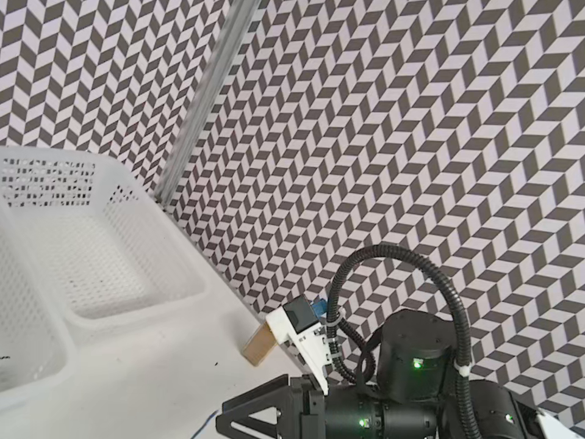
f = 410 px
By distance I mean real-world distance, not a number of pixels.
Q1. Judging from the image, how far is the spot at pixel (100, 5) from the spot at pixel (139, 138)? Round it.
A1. 0.27 metres

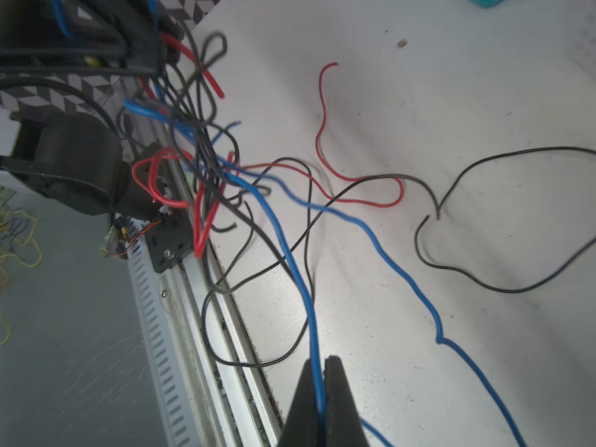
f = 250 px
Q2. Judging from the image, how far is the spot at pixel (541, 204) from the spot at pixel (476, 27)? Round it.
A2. 0.21 metres

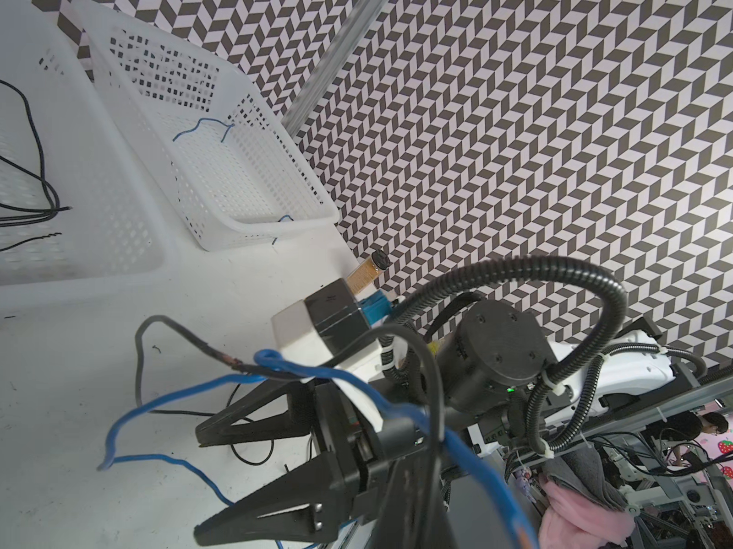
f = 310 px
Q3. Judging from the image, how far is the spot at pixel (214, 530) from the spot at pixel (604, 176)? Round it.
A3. 0.72 metres

